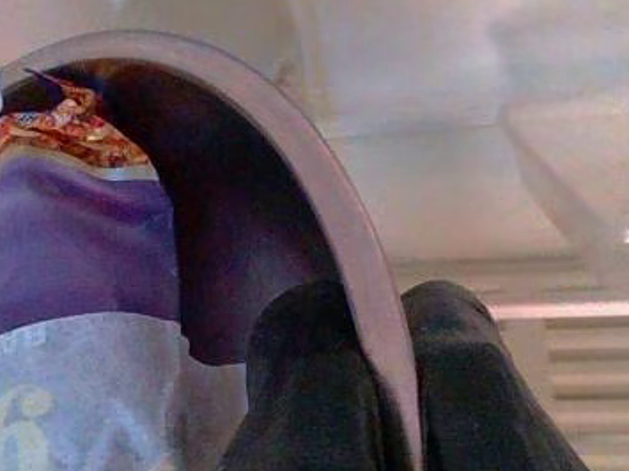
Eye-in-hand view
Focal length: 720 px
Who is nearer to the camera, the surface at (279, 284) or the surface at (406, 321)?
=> The surface at (406, 321)
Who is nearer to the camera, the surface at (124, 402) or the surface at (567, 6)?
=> The surface at (124, 402)
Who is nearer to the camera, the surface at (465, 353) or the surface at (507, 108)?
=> The surface at (465, 353)
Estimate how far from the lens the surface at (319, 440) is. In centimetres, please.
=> 6.3 cm
